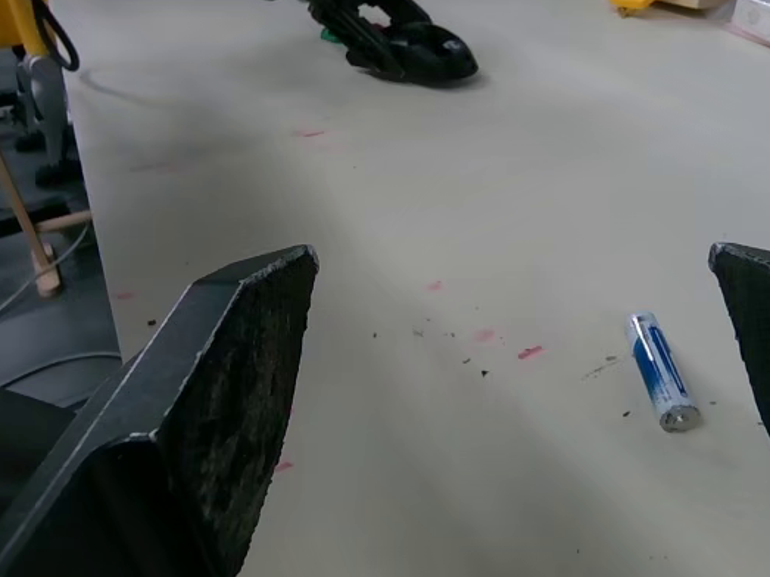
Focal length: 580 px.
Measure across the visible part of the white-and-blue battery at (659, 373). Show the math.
Actual size ≈ 4.8 cm
Edges: (633, 316), (686, 431)
Size in pixels = sqrt((686 - 633)^2 + (431 - 316)^2) = 127 px
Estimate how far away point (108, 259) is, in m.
0.263
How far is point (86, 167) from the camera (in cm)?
33.2
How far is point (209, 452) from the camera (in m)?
0.061
